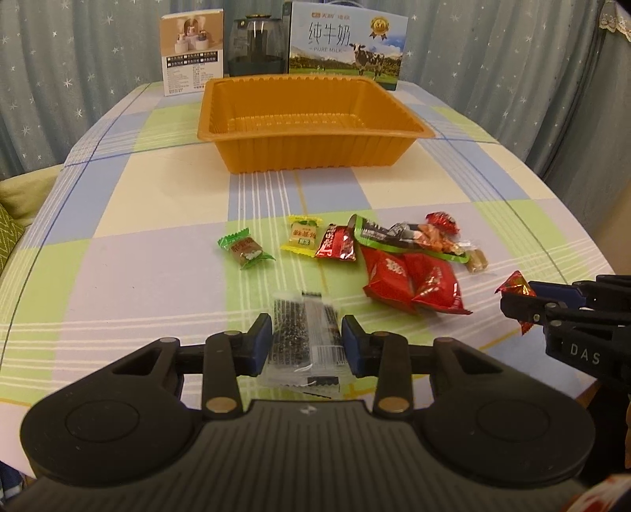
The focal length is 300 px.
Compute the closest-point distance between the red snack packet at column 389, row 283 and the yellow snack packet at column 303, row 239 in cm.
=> 3.8 cm
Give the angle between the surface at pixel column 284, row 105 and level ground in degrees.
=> 81 degrees
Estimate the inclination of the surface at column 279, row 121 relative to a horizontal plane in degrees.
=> 8 degrees
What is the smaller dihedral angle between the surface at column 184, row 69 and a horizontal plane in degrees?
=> 88 degrees
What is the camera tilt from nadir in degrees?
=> 41 degrees
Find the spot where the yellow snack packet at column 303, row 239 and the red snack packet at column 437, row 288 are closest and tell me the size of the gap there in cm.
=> 7.2 cm
